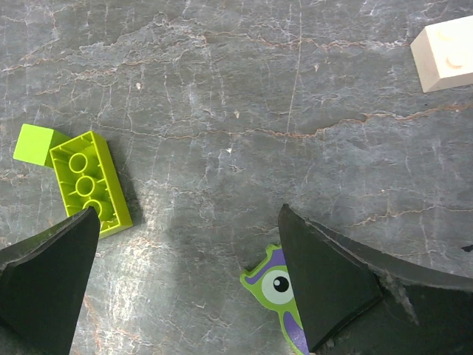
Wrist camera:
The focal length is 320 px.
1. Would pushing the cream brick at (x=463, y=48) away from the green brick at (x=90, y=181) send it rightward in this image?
Yes.
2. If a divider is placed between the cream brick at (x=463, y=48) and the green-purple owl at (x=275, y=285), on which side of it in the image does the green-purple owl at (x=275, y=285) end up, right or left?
Left.
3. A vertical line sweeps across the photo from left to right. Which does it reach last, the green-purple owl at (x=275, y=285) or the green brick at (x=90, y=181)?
The green-purple owl.
